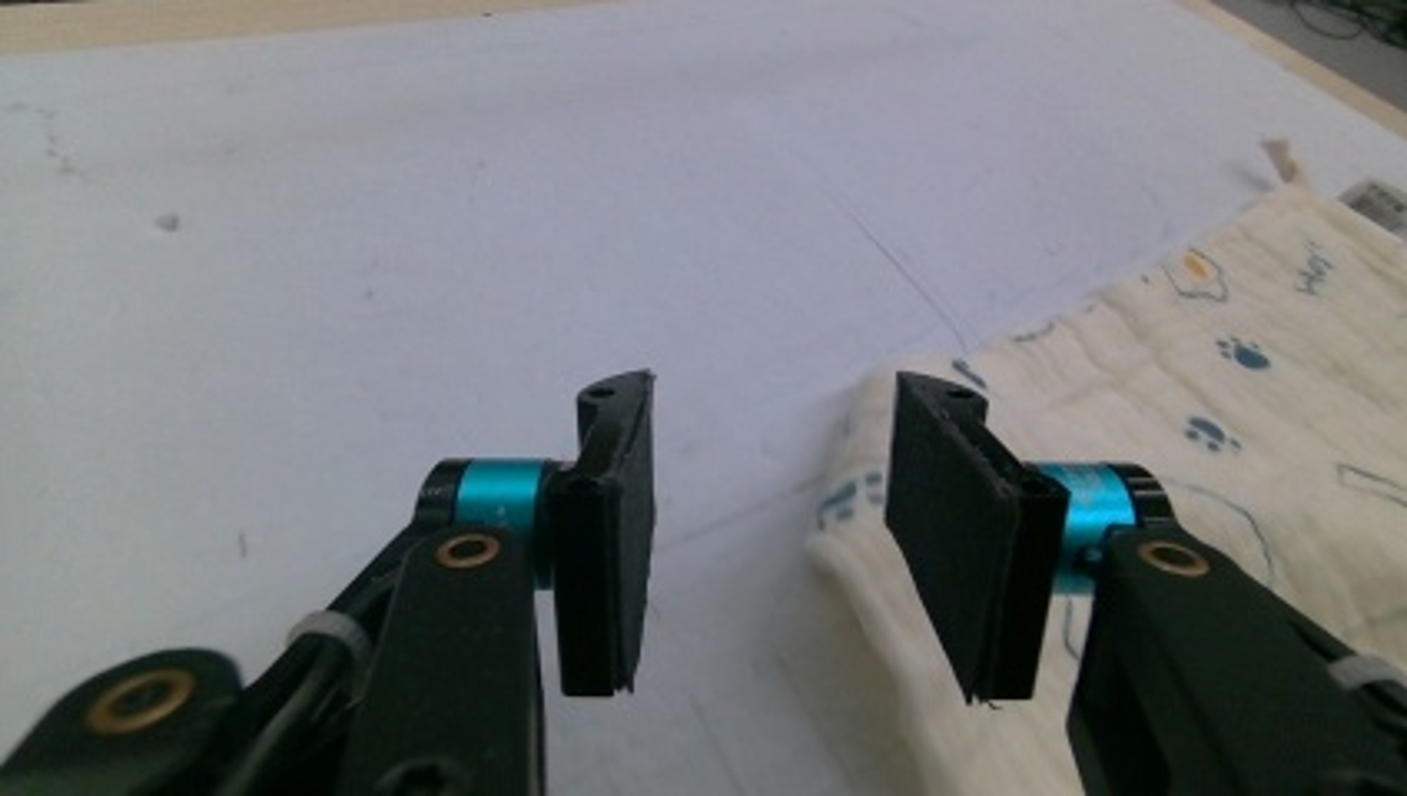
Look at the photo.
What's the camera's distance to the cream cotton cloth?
About 23.0 centimeters.

